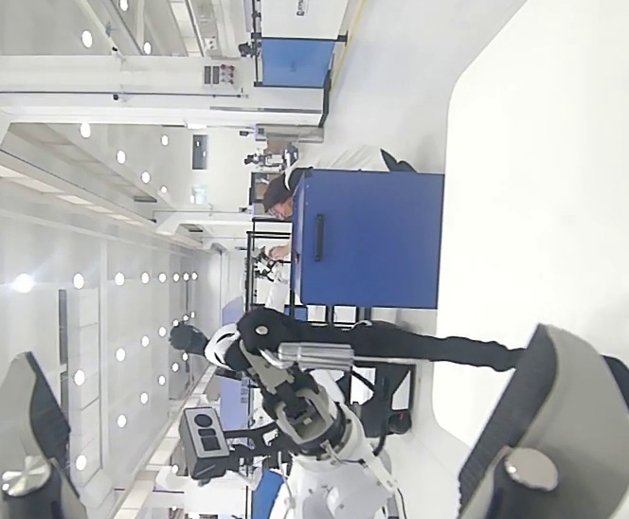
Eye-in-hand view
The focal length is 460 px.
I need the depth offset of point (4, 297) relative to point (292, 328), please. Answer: About 3.83 metres
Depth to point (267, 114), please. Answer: About 5.11 metres
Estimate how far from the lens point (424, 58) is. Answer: About 2.97 metres
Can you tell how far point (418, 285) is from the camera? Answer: About 1.41 metres
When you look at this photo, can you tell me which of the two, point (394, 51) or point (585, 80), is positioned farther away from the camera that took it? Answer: Point (394, 51)
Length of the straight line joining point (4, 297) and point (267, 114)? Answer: About 3.34 metres
